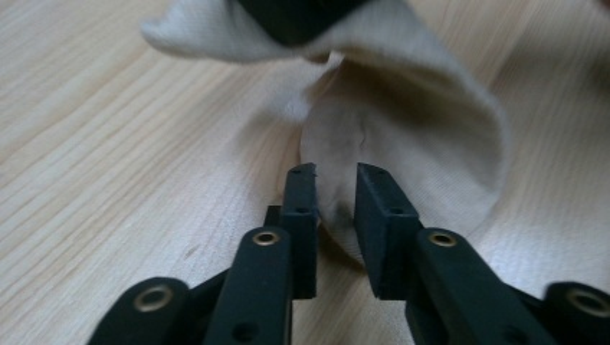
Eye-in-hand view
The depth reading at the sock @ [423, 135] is 113 millimeters.
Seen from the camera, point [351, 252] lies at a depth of 102 millimeters.
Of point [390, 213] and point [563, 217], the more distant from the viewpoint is point [563, 217].
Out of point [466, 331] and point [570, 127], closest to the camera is point [466, 331].
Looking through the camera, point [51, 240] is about 120 millimeters away.
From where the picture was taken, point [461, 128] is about 120 millimeters away.
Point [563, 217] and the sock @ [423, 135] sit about 65 millimeters from each other.
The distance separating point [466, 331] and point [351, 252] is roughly 56 millimeters.
